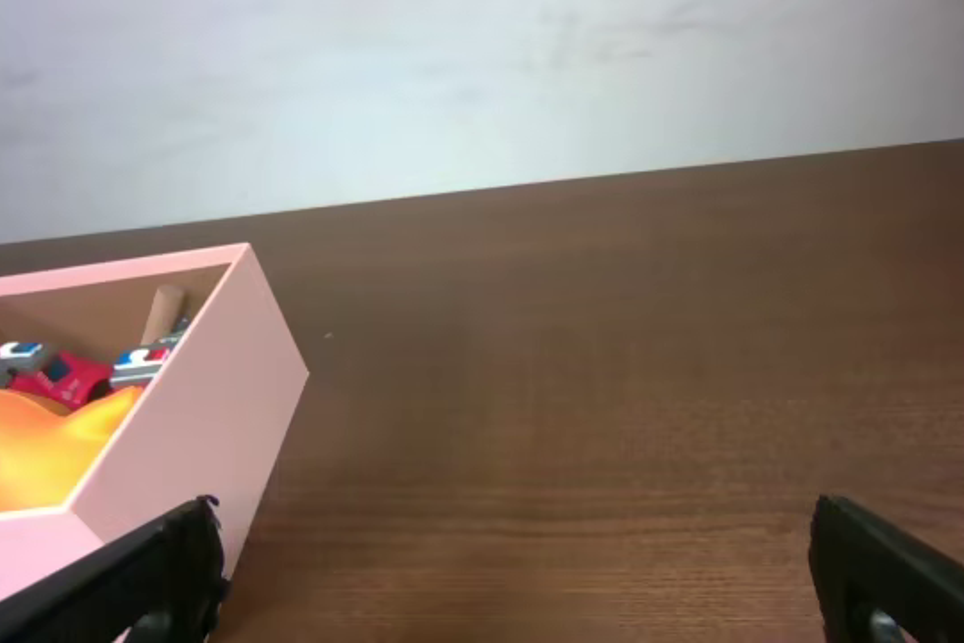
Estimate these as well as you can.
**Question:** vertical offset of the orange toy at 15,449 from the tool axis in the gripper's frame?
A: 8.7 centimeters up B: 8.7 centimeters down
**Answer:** B: 8.7 centimeters down

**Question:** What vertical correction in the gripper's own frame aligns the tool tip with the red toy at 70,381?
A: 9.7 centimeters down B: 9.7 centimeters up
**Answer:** A: 9.7 centimeters down

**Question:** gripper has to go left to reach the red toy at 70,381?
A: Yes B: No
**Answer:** A: Yes

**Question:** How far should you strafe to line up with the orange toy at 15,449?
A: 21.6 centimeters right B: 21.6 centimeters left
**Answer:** B: 21.6 centimeters left

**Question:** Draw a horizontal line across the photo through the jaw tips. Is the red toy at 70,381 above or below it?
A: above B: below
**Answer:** A: above

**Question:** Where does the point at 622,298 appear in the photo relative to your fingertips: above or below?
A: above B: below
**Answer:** A: above

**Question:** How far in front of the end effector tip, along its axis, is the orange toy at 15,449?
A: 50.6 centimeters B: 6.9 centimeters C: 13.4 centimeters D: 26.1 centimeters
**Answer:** C: 13.4 centimeters

